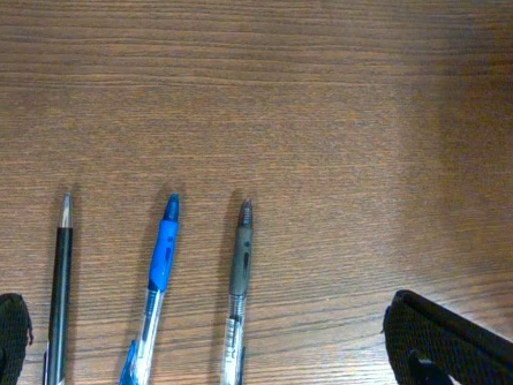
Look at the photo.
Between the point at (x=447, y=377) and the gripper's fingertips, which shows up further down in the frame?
The point at (x=447, y=377).
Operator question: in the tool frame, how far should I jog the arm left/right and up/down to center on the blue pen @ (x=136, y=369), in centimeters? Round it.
Left 4 centimeters, down 12 centimeters.
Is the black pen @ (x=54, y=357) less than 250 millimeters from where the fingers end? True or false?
True.
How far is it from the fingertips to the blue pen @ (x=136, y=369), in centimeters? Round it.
Approx. 15 centimeters.
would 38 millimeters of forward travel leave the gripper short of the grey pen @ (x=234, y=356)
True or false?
True.
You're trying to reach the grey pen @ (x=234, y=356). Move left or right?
Right.
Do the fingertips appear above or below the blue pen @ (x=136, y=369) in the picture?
Above.
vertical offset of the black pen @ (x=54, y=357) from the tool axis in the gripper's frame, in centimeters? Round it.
Down 11 centimeters.
